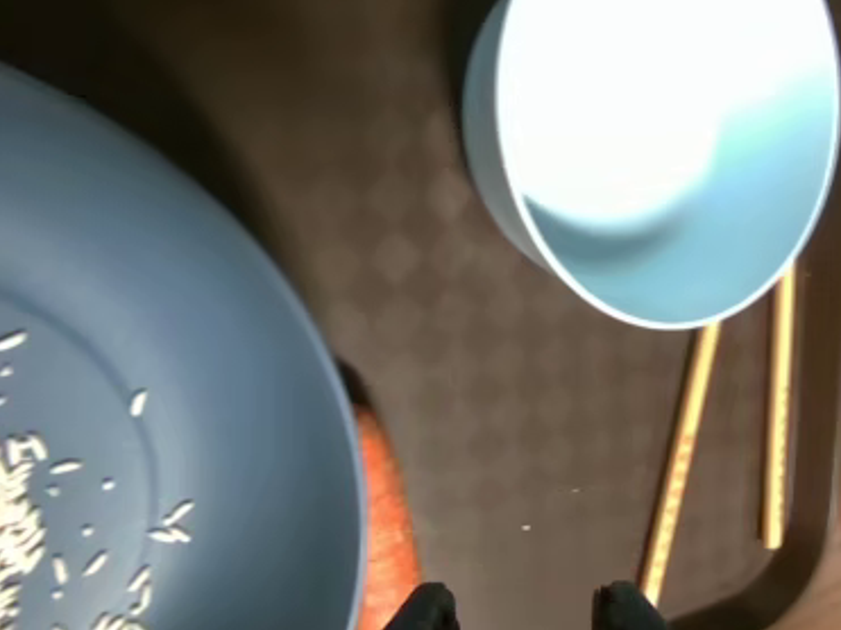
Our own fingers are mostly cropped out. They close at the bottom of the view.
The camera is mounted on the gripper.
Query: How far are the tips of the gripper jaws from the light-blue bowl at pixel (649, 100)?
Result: Approximately 7.5 inches.
